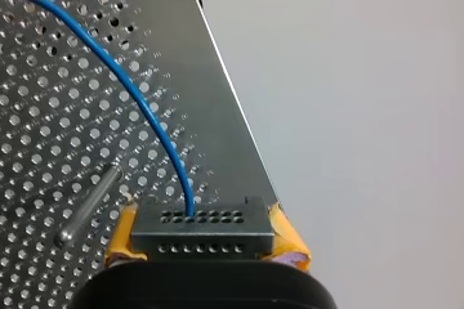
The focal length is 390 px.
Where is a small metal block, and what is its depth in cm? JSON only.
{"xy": [226, 233], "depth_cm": 10.9}
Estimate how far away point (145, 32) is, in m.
0.34
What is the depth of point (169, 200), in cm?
37.8
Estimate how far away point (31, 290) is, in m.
0.40
